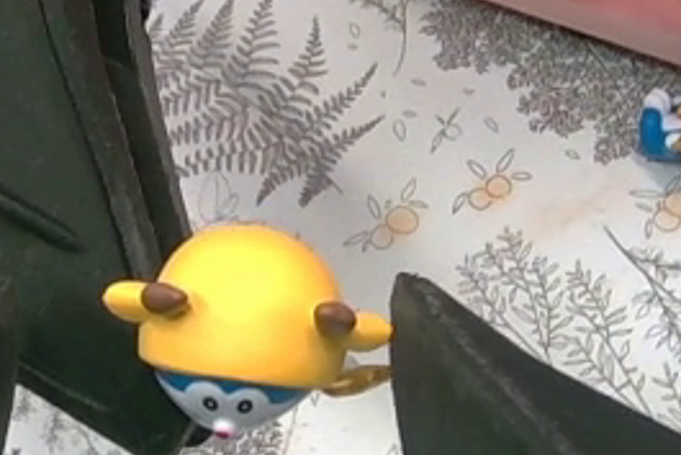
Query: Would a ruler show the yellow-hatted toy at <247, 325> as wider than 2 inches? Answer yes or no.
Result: no
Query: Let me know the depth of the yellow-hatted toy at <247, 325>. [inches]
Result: The z-distance from the camera to the yellow-hatted toy at <247, 325> is 5.2 inches.
